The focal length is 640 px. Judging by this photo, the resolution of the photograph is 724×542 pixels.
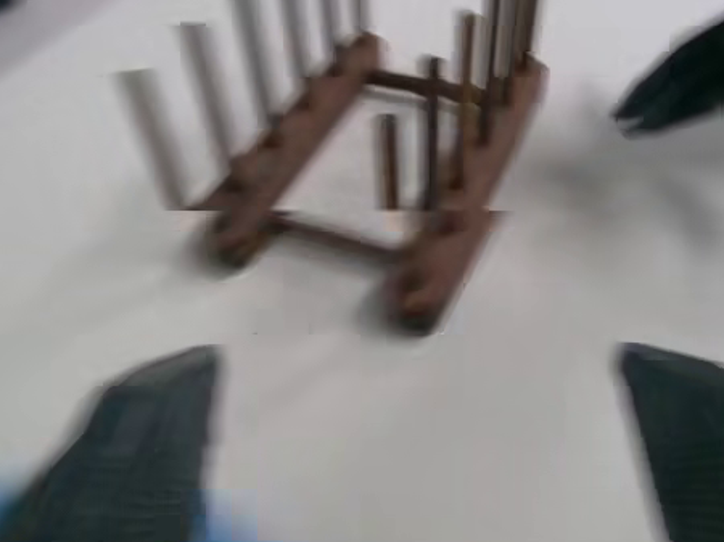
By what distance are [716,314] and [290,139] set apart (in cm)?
22.4

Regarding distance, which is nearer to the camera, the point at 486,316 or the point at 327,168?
the point at 486,316

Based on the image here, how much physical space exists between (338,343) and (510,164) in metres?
0.149

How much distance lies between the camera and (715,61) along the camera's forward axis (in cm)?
29.9

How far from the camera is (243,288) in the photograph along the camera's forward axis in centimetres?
29.2

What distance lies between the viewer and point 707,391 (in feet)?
0.256

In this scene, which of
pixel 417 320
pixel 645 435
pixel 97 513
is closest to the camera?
pixel 97 513

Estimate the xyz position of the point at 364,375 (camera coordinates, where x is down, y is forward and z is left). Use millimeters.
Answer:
(42, 252, -1)

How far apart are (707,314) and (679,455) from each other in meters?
0.208

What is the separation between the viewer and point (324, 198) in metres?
0.332

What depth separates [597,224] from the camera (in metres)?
0.308

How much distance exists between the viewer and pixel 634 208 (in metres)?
0.314

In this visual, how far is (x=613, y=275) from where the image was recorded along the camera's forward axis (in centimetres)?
28.3

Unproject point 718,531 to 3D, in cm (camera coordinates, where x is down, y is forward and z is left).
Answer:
(3.1, 7.3, -4.2)

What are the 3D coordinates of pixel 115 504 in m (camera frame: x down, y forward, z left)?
(0.023, 0.061, 0.024)

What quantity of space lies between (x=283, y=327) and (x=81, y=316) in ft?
0.308

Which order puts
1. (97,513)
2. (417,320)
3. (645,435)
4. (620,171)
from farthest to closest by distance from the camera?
(620,171) > (417,320) > (645,435) > (97,513)

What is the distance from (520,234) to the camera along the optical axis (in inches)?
12.05

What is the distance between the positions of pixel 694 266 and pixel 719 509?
0.782 feet

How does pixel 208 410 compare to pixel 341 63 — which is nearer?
pixel 208 410

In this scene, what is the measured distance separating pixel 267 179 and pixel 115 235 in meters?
0.083

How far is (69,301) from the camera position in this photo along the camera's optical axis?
11.52 inches
